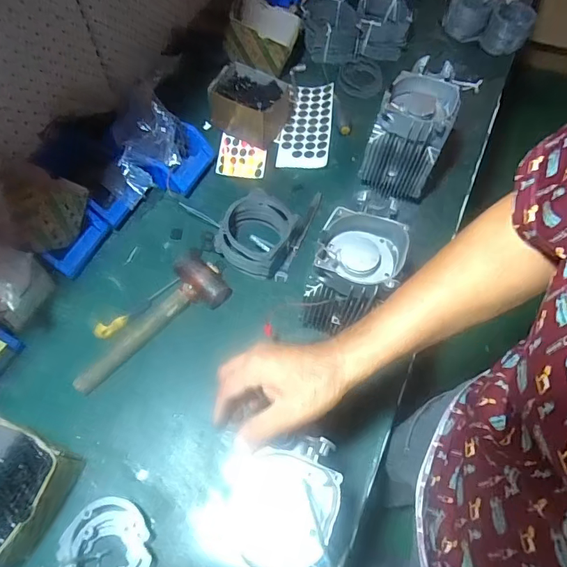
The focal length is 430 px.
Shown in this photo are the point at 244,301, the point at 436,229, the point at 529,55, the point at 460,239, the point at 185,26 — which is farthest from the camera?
the point at 529,55

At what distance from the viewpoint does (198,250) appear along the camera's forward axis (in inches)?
31.27

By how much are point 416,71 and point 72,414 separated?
79.2 centimetres

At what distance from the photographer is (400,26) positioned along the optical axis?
1024 millimetres

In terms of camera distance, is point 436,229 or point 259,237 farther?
point 436,229

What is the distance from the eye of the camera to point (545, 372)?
23.6 cm

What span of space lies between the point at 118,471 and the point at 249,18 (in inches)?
35.27

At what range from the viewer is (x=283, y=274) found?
2.541ft

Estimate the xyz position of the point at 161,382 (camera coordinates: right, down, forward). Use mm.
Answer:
(-194, 156, 687)

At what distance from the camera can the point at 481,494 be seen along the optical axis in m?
0.295

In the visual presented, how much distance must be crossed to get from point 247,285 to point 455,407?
0.398m

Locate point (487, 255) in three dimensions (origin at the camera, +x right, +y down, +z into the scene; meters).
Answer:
(0.178, -0.024, 0.379)

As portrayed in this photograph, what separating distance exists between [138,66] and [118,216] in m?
0.370

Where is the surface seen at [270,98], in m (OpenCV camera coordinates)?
(-0.026, -0.373, 0.873)

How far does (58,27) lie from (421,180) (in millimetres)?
668

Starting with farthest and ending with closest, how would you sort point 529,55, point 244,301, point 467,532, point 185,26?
point 529,55, point 185,26, point 244,301, point 467,532

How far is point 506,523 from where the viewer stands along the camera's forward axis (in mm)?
268

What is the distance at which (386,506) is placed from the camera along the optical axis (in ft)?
3.478

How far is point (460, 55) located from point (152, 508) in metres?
1.200

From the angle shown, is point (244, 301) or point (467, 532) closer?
point (467, 532)

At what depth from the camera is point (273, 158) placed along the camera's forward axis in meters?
0.904

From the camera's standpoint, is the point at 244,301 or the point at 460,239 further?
the point at 244,301

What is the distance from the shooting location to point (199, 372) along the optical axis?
700 millimetres
